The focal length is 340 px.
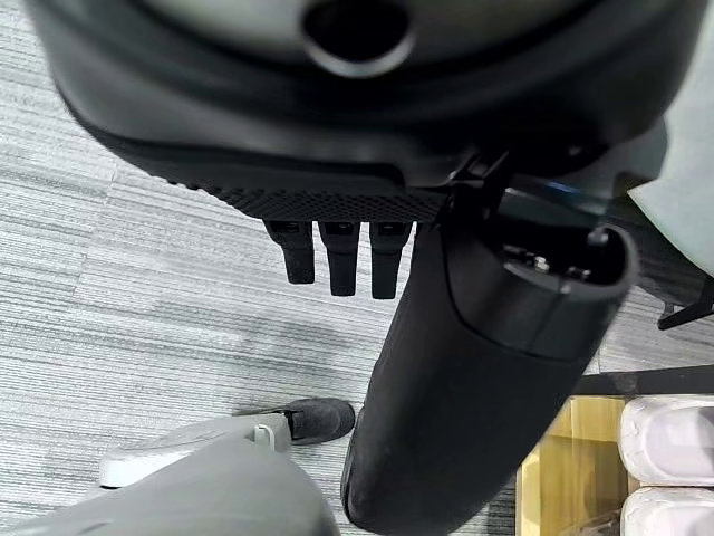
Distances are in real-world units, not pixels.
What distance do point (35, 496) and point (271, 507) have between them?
549mm

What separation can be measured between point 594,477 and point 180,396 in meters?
0.59

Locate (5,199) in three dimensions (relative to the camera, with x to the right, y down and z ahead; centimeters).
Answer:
(-54.9, -12.2, 49.4)

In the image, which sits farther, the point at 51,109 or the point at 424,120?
the point at 51,109

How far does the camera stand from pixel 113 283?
0.51 m

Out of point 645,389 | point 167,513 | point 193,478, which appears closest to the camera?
point 167,513

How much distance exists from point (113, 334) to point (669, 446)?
0.68 m

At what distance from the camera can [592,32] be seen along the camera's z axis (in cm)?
3.9

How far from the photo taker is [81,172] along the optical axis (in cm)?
52.3

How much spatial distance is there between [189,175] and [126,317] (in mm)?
559

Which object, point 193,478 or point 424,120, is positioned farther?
point 193,478

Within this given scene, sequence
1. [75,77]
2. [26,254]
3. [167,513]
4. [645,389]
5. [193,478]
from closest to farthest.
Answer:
[75,77]
[167,513]
[193,478]
[645,389]
[26,254]

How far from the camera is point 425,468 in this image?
0.07 meters

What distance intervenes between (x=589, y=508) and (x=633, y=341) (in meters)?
0.34

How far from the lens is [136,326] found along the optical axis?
503 mm

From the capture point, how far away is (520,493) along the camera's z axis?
1.580 ft

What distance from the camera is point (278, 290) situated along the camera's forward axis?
1.806 feet

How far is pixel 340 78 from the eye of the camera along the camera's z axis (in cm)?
4.4

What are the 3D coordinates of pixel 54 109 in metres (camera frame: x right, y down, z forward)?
(-0.508, -0.272, 0.529)

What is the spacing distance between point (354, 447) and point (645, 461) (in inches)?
13.61

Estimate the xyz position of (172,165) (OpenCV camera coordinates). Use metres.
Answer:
(-0.034, -0.019, 0.057)

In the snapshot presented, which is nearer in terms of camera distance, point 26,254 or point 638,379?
point 638,379

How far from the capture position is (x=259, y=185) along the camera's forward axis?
0.06 metres
